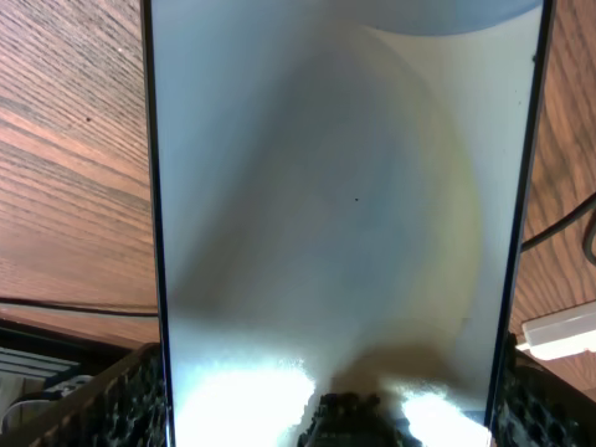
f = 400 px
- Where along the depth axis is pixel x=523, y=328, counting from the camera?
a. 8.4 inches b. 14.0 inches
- b. 14.0 inches
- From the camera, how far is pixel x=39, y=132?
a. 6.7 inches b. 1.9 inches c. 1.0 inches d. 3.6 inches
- a. 6.7 inches
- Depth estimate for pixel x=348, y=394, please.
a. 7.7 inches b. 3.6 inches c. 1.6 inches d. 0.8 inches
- b. 3.6 inches
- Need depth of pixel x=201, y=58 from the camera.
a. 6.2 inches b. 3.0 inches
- b. 3.0 inches
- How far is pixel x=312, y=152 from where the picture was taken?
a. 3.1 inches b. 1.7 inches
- a. 3.1 inches
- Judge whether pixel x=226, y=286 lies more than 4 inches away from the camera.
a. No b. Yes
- a. No
